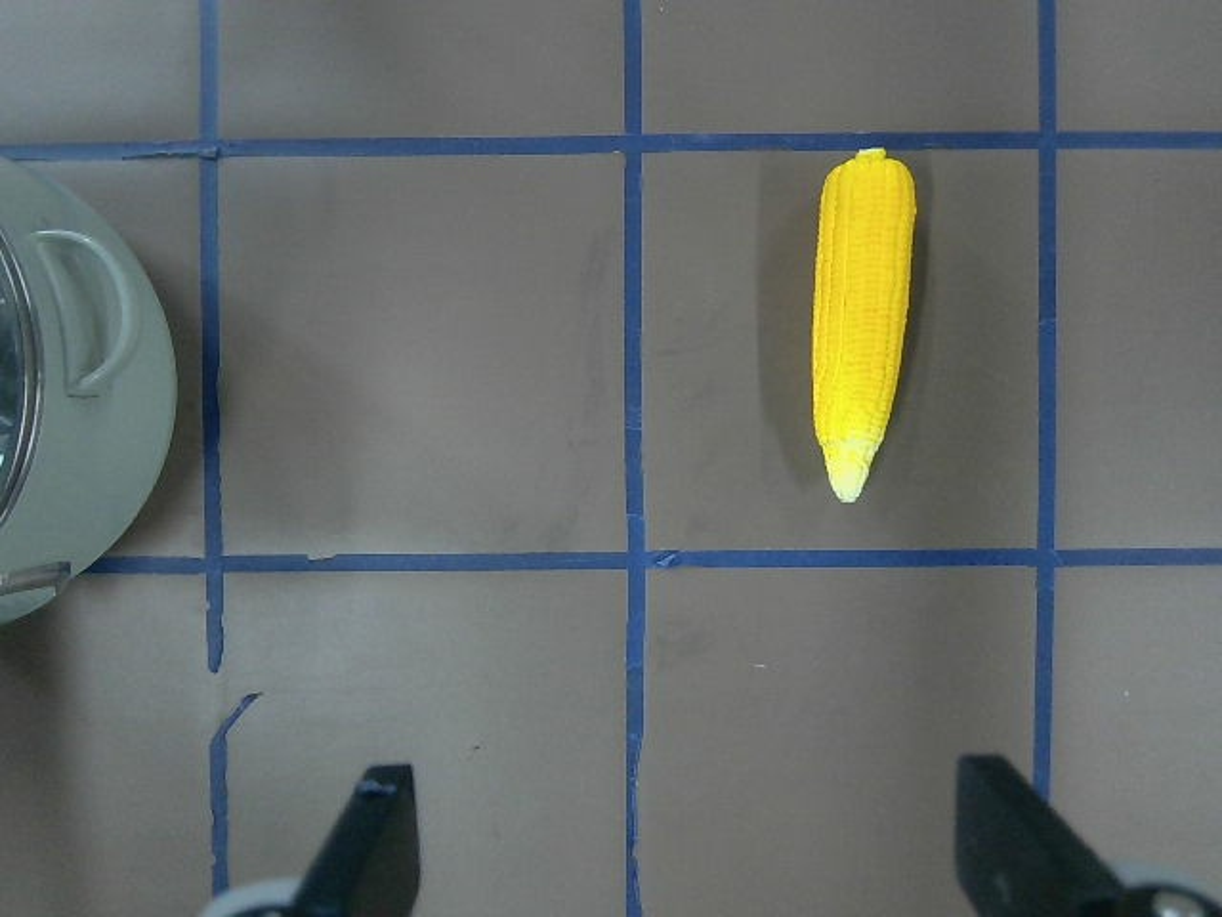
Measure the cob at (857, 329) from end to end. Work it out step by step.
Physical span ≈ 18.7 cm
Edges: (843, 501), (872, 149)
Apparent span = √((872 − 843)² + (501 − 149)²) = 353 px
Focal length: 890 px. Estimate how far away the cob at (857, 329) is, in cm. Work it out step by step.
Depth = focal length × physical span / apparent span = 890 × 18.7 / 353 = 47.1 cm
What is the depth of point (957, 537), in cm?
51.4
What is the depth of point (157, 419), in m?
0.459
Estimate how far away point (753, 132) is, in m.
0.503
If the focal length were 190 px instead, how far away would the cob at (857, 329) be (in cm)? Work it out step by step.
Depth = focal length × physical span / apparent span = 190 × 18.7 / 353 = 10.1 cm
